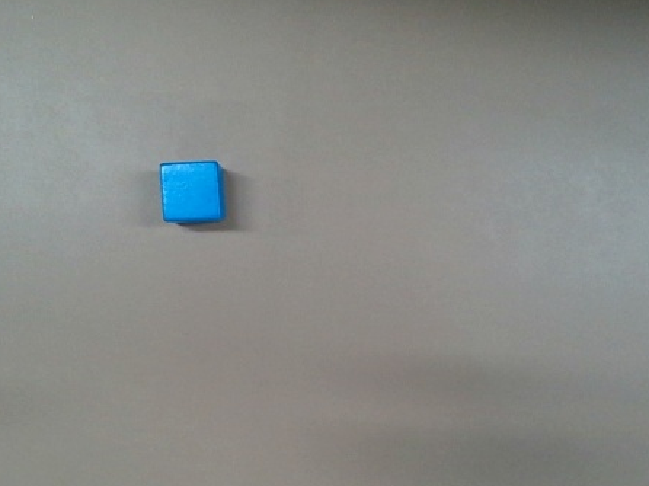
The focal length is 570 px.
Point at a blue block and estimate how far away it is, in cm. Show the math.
Position in the image: (191, 185)
Endpoints: (162, 194), (223, 190)
Apparent size = sqrt((223 - 162)**2 + (194 - 190)**2) = 61 px
Actual size ~ 5.2 cm
Distance from the camera = focal length * actual size / apparent size = 570 * 5.2 / 61 = 48.6 cm
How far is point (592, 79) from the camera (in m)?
0.52
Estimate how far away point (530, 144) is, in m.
0.53
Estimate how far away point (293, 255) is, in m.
0.54
